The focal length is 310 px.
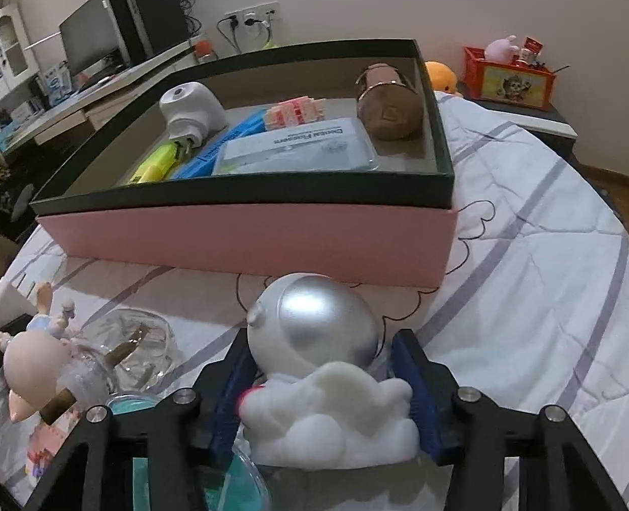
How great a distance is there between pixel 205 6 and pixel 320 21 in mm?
529

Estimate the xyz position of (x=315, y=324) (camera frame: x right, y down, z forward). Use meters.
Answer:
(0.000, 0.021, 0.096)

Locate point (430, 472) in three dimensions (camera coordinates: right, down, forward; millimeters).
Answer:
(39, 75, 83)

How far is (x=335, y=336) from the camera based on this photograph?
9.6 centimetres

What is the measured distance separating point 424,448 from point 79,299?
0.214 metres

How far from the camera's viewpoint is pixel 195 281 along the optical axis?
0.159 meters

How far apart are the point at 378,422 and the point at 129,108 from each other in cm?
33.6

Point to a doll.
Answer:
(34, 362)

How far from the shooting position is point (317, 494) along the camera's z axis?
85mm

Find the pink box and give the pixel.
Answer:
[249, 236]

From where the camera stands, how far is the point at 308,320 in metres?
0.097

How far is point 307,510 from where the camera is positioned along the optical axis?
8.1 cm

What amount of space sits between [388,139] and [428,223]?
126mm

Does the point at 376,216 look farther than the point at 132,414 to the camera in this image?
Yes

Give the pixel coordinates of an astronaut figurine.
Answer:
(325,367)

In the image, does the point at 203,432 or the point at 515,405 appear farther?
the point at 515,405

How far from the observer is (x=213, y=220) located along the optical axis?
0.128 m

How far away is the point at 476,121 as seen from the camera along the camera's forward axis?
21.8 centimetres

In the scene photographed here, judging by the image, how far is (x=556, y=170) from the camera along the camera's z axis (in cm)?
16.7

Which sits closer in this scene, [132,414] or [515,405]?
[132,414]
